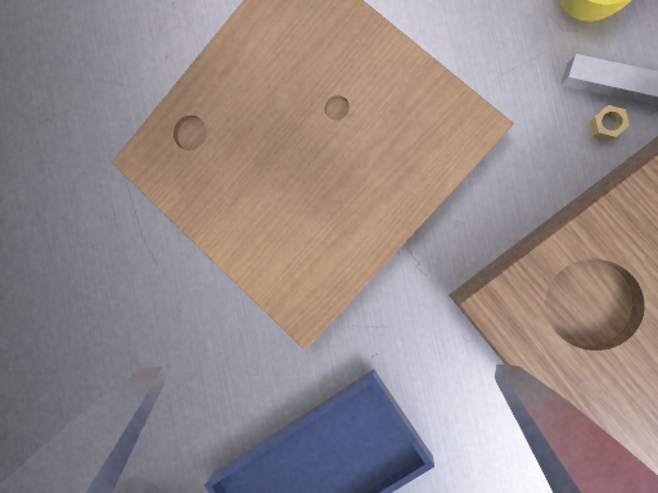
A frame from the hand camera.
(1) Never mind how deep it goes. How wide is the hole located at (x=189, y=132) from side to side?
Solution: 1.8 centimeters.
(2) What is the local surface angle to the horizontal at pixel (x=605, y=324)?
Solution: 0 deg.
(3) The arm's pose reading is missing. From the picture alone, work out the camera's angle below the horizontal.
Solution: 81 deg.
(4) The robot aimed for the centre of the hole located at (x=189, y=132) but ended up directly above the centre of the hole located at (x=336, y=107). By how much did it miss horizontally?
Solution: 7.5 centimeters.
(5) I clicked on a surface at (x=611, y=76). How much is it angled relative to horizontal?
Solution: 0 deg.
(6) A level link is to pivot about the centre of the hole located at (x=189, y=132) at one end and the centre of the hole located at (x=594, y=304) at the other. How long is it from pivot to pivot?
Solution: 19.5 centimeters.
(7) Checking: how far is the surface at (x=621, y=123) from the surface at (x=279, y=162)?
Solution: 15.6 centimeters.
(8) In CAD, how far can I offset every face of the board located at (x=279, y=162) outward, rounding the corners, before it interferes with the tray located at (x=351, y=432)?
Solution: 2.7 centimeters.
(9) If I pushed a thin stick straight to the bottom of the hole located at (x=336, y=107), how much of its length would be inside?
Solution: 0.5 centimeters.
